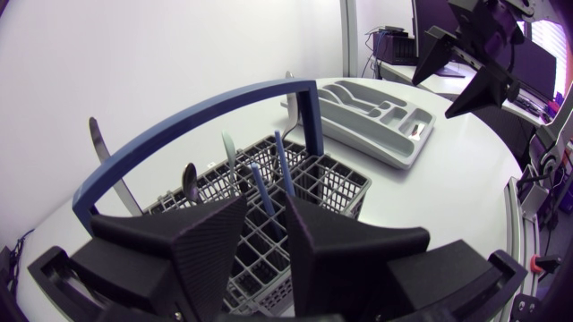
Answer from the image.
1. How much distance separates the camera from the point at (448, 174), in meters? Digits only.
0.305
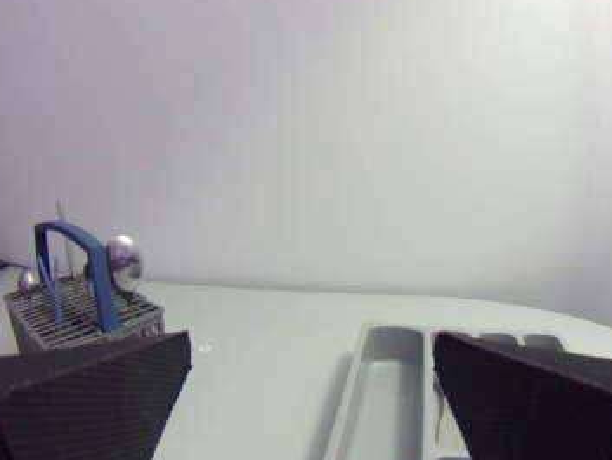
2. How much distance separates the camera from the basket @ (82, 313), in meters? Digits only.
0.389
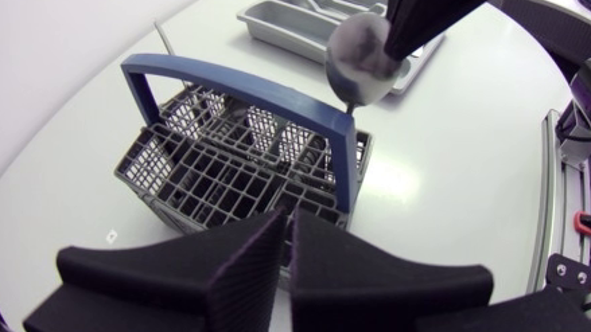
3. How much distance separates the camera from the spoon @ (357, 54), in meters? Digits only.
0.145
